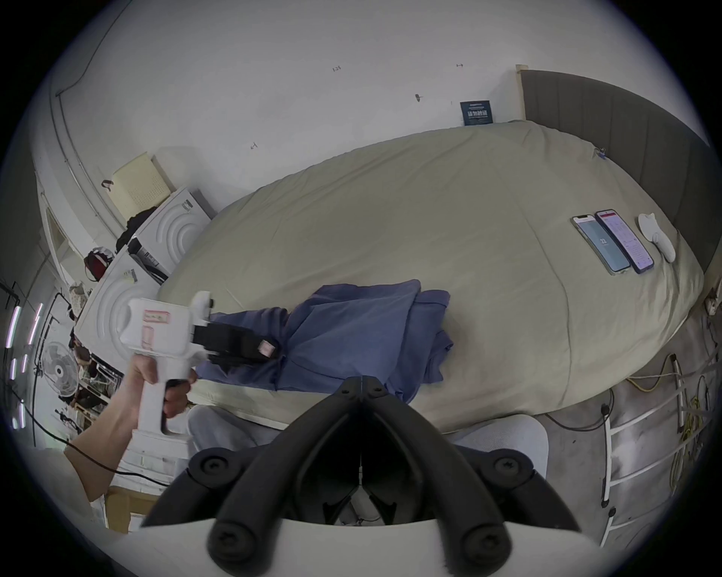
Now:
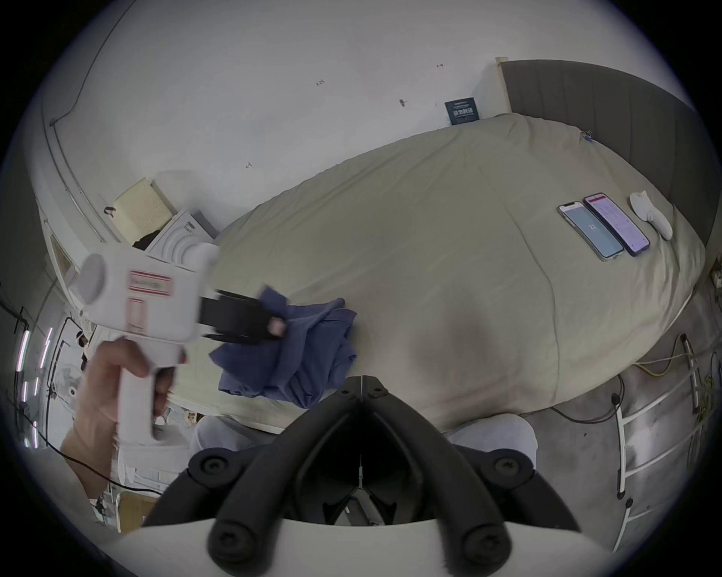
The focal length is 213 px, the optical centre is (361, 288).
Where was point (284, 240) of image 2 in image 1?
[289, 224]
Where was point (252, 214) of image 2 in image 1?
[254, 196]
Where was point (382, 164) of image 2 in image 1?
[395, 156]
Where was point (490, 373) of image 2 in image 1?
[507, 375]
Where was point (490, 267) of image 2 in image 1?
[507, 269]
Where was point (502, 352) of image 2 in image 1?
[519, 354]
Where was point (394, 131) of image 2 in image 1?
[406, 125]
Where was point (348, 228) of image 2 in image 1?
[359, 217]
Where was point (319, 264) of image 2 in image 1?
[328, 251]
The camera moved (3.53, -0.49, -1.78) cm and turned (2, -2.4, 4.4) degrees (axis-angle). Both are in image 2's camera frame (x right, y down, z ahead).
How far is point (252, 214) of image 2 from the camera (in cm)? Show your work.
Match in image 1: (254, 196)
Lens distortion: too large to triangulate
Depth by eye ≈ 110.6 cm
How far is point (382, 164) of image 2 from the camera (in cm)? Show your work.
Match in image 1: (395, 156)
Lens distortion: too large to triangulate
Depth by eye ≈ 68.5 cm
